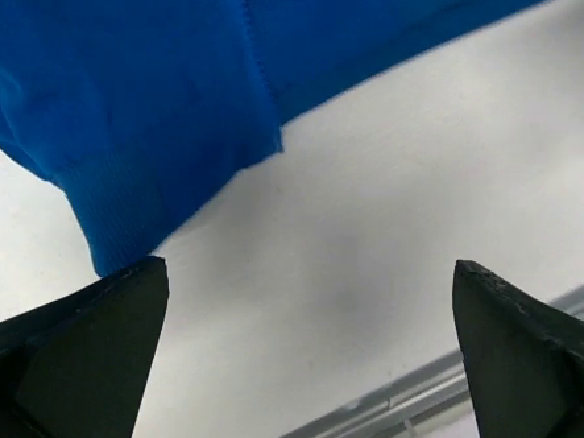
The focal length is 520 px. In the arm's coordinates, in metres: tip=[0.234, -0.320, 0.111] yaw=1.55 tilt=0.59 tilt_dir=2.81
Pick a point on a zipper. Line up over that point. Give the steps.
Zipper: at (237, 15)
Going straight down, the gripper lands at: (274, 180)
Offset right in the picture ≈ -0.013 m
Offset up in the picture ≈ 0.071 m
Picture right, in the arm's axes = (cos(yaw), sin(yaw)) = (cos(1.55), sin(1.55)) = (0.021, 1.000)
Picture up, in the arm's axes = (-sin(yaw), cos(yaw)) = (-1.000, 0.021)
Move = offset right * picture right + offset up * picture up = -0.013 * (0.021, 1.000) + 0.071 * (-1.000, 0.021) = (-0.071, -0.012) m
Target = tip + move = (0.234, -0.320) + (-0.071, -0.012) = (0.163, -0.332) m
Distance to move = sqrt((-0.071)^2 + (-0.012)^2) = 0.072 m
Already lined up (within 0.02 m)? 0.072 >= 0.02, so no
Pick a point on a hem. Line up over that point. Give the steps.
Hem: at (140, 209)
Going straight down, the gripper lands at: (274, 180)
Offset right in the picture ≈ -0.052 m
Offset up in the picture ≈ 0.005 m, ignoring height (the point only appears below the landing spot because of the viewpoint)
Picture right, in the arm's axes = (cos(yaw), sin(yaw)) = (cos(1.55), sin(1.55)) = (0.021, 1.000)
Picture up, in the arm's axes = (-sin(yaw), cos(yaw)) = (-1.000, 0.021)
Move = offset right * picture right + offset up * picture up = -0.052 * (0.021, 1.000) + 0.005 * (-1.000, 0.021) = (-0.006, -0.052) m
Target = tip + move = (0.234, -0.320) + (-0.006, -0.052) = (0.228, -0.372) m
Distance to move = sqrt((-0.006)^2 + (-0.052)^2) = 0.052 m
Already lined up (within 0.02 m)? 0.052 >= 0.02, so no
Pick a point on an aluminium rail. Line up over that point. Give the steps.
Aluminium rail: at (442, 383)
Going straight down, the gripper lands at: (274, 180)
Offset right in the picture ≈ 0.095 m
Offset up in the picture ≈ -0.130 m
Picture right, in the arm's axes = (cos(yaw), sin(yaw)) = (cos(1.55), sin(1.55)) = (0.021, 1.000)
Picture up, in the arm's axes = (-sin(yaw), cos(yaw)) = (-1.000, 0.021)
Move = offset right * picture right + offset up * picture up = 0.095 * (0.021, 1.000) + (-0.130) * (-1.000, 0.021) = (0.132, 0.092) m
Target = tip + move = (0.234, -0.320) + (0.132, 0.092) = (0.366, -0.228) m
Distance to move = sqrt(0.132^2 + 0.092^2) = 0.161 m
Already lined up (within 0.02 m)? 0.161 >= 0.02, so no
